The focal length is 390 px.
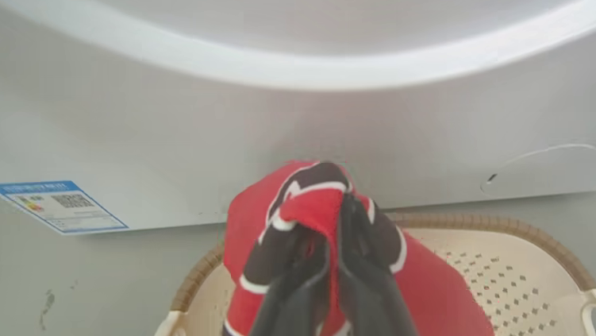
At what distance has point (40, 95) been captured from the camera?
26.6cm

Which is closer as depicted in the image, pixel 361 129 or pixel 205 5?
pixel 205 5

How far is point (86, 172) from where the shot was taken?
1.153 ft

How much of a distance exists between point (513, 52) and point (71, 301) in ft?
1.601

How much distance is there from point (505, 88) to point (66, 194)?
1.267ft

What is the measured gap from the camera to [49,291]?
0.456 metres

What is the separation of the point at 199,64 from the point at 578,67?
247 mm

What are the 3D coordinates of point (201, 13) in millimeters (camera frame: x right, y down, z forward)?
(-55, -88, 234)

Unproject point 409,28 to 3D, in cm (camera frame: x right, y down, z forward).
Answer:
(7.0, -8.8, 24.3)

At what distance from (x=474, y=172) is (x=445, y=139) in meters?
0.079

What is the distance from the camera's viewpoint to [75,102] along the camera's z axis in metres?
0.271

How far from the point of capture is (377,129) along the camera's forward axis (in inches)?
11.91

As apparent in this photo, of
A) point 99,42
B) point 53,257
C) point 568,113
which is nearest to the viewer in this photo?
point 99,42

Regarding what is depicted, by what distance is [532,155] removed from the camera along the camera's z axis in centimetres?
34.3

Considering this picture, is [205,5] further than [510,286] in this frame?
No

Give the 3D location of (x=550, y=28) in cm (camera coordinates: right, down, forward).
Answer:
(15.7, -8.8, 23.1)

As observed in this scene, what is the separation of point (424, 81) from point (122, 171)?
0.843 feet

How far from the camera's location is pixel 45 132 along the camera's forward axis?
0.299 m

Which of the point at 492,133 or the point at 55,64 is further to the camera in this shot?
the point at 492,133

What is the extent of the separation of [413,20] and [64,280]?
453 mm

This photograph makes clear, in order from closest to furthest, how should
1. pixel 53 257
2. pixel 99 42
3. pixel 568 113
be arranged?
pixel 99 42 → pixel 568 113 → pixel 53 257

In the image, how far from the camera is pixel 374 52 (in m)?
0.257

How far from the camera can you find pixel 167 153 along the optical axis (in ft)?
1.071
